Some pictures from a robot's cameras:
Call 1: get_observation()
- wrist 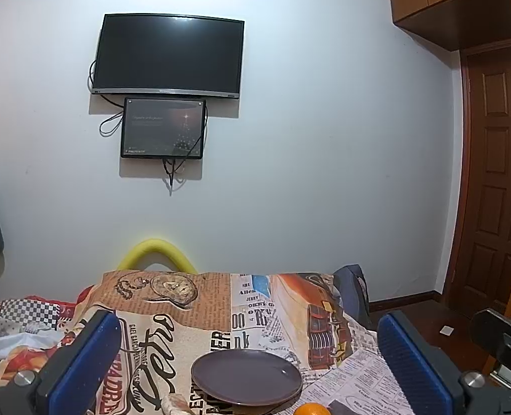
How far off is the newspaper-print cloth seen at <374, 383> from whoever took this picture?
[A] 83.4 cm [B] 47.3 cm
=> B
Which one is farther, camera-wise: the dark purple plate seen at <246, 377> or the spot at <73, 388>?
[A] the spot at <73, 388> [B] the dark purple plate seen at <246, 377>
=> B
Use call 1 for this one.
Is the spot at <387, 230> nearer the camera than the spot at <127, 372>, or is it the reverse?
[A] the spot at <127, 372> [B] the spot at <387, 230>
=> A
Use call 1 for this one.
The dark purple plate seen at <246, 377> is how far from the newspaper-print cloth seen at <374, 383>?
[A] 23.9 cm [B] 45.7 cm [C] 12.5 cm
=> A
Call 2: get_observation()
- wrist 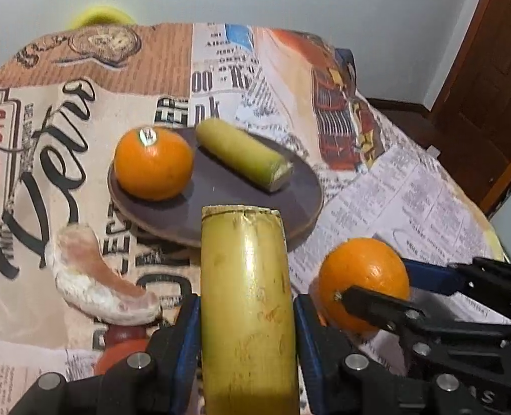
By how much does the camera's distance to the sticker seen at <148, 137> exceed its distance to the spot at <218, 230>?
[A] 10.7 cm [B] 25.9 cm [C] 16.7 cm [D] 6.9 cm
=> A
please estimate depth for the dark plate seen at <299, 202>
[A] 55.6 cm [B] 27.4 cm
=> B
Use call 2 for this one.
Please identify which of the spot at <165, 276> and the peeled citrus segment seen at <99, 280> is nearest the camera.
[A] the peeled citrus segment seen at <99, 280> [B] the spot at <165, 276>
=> A
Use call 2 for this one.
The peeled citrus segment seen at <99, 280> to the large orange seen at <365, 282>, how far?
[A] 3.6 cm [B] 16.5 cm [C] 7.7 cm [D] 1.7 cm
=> B
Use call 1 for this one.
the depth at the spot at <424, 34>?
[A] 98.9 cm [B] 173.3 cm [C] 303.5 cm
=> B
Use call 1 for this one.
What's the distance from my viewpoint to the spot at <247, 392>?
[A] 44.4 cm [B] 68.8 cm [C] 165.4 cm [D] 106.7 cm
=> A
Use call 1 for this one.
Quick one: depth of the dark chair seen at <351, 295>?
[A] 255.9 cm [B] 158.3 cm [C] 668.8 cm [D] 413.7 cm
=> B
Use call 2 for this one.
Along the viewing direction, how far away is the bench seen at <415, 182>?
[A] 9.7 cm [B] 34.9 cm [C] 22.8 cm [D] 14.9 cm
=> B
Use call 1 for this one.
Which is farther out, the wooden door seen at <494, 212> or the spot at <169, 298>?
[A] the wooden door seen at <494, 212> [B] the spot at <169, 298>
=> A
